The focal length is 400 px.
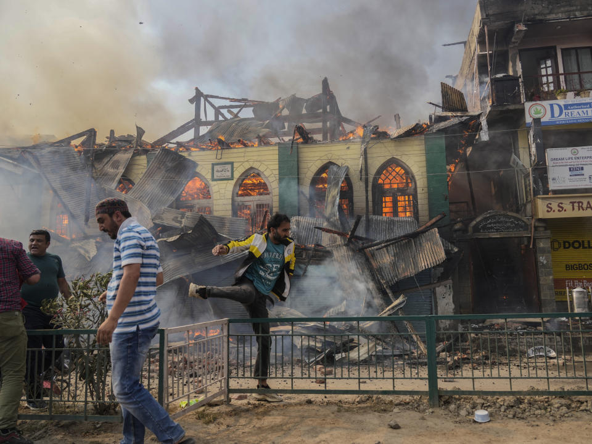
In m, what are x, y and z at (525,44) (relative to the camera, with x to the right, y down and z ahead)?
(9.03, -7.00, 15.65)

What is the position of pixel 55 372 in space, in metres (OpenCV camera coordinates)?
(-2.64, 1.64, 4.36)

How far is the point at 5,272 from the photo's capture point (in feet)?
12.1

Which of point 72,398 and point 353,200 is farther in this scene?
point 353,200

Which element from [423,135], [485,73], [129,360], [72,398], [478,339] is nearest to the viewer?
[129,360]

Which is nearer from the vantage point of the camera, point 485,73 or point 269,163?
point 269,163

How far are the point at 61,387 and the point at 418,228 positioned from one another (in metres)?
10.8

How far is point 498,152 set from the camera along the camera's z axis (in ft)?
48.6

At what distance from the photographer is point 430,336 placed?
13.8 ft

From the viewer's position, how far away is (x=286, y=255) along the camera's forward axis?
494cm

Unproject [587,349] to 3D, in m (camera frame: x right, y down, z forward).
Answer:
(6.65, 2.89, 9.04)

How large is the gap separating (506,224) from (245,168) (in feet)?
29.4

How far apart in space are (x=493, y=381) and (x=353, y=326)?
446 centimetres

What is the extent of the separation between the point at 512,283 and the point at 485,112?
21.0ft

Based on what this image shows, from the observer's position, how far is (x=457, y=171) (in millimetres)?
15375

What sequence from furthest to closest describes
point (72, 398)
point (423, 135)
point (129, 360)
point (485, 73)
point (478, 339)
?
point (485, 73) > point (423, 135) > point (478, 339) > point (72, 398) > point (129, 360)

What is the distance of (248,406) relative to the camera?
4484 mm

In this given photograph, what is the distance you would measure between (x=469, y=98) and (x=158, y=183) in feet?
51.6

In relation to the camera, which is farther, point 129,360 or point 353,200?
point 353,200

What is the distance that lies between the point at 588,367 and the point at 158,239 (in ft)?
37.9

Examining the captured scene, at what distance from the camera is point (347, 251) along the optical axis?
39.0 ft

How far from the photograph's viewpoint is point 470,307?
42.4 ft

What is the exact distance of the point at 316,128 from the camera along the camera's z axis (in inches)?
720
